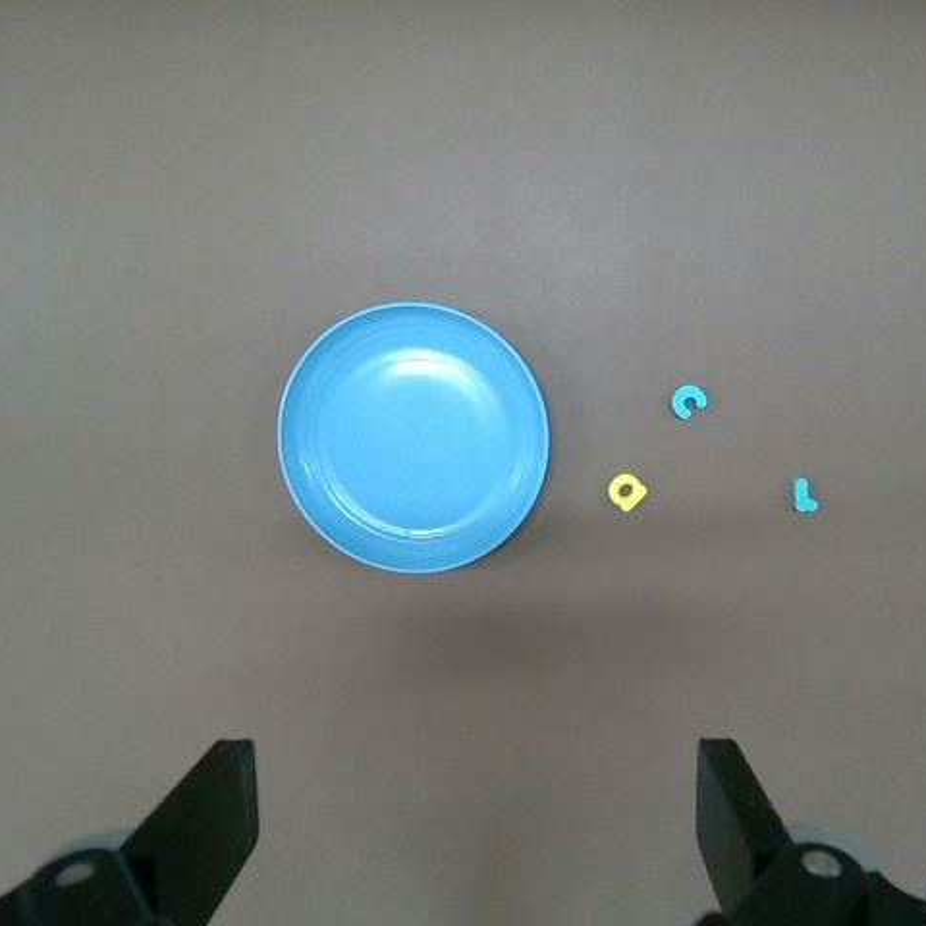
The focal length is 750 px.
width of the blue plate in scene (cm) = 19.8
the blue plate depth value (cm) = 55.9
